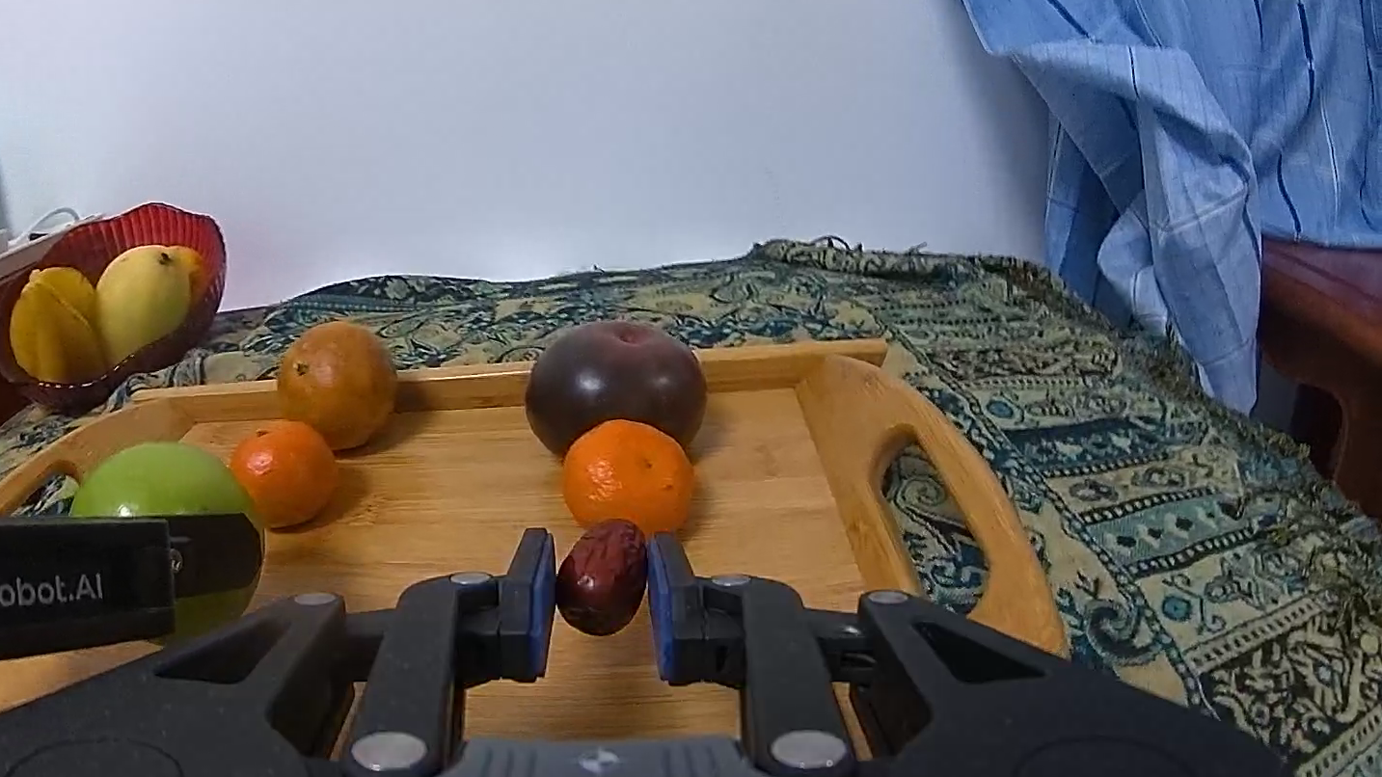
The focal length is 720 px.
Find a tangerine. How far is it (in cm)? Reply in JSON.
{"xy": [623, 468], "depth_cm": 21.0}
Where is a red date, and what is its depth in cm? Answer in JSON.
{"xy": [602, 576], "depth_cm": 13.1}
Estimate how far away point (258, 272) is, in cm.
68.4
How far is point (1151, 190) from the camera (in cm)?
42.0
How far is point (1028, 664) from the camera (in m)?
0.07
